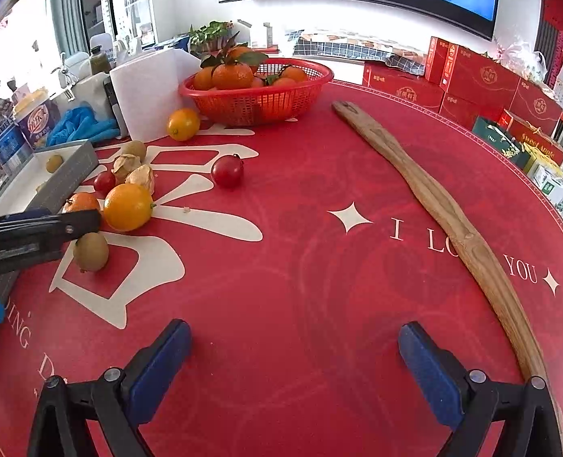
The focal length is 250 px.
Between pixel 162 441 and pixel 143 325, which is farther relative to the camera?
pixel 143 325

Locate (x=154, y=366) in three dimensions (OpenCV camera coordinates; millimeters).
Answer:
(-46, 48, 70)

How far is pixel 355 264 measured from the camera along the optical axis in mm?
133

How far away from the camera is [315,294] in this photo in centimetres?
12.2

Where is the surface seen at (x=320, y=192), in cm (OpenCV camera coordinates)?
(2.7, -2.6, 17.3)

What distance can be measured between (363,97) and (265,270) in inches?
12.02

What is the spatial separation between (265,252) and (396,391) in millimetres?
101

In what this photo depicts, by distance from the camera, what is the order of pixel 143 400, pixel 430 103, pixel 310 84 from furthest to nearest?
1. pixel 430 103
2. pixel 310 84
3. pixel 143 400

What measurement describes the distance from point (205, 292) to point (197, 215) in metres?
0.06

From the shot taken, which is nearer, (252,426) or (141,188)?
(252,426)

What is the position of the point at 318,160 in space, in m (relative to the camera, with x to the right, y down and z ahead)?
(0.030, -0.057, 0.199)

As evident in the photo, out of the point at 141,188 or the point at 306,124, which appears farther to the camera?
the point at 306,124

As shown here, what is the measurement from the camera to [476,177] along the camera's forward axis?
0.635 ft

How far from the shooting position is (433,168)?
0.20 meters

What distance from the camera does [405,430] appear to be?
2.89 inches

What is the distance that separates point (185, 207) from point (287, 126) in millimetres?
136

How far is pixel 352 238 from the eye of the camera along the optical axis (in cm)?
14.5

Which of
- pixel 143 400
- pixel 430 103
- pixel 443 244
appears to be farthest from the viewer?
pixel 430 103

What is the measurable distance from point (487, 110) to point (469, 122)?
13.5 centimetres

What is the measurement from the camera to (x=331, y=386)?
92mm

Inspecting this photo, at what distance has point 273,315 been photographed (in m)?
0.12

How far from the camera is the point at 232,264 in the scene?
136 mm

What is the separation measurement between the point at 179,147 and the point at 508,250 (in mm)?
310
